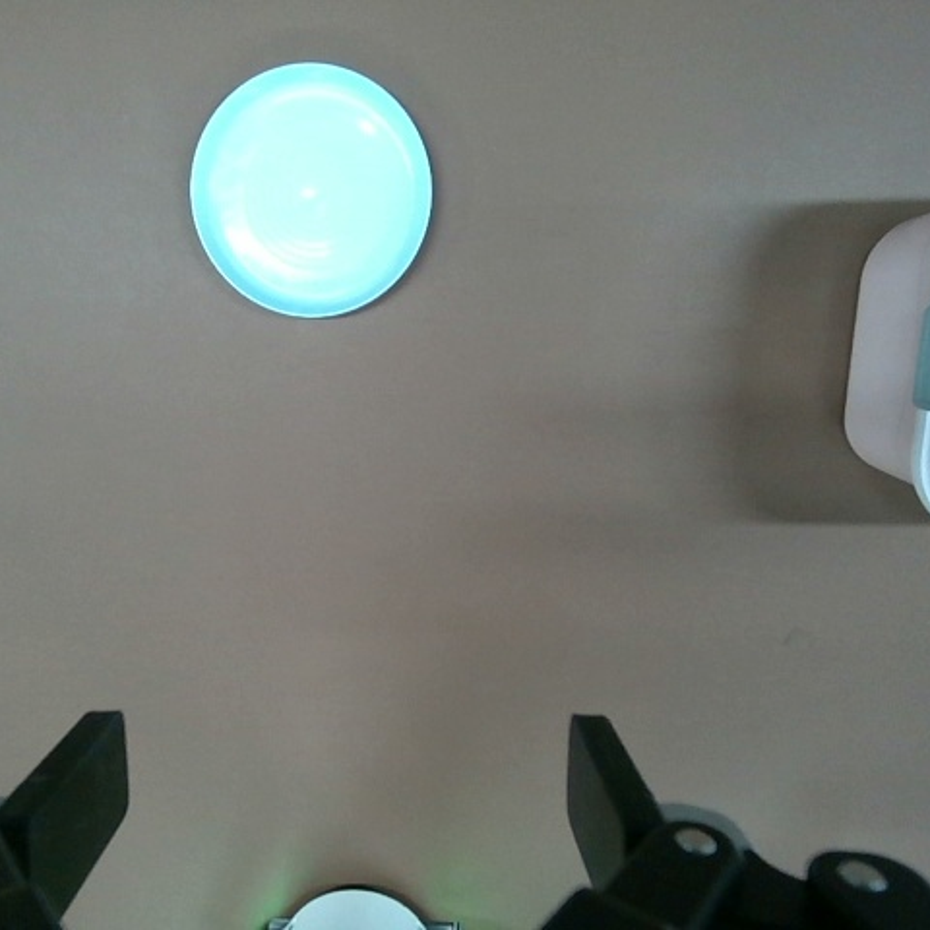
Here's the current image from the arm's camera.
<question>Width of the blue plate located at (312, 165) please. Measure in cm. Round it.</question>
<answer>18 cm</answer>
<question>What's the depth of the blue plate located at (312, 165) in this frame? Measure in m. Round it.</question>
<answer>0.57 m</answer>
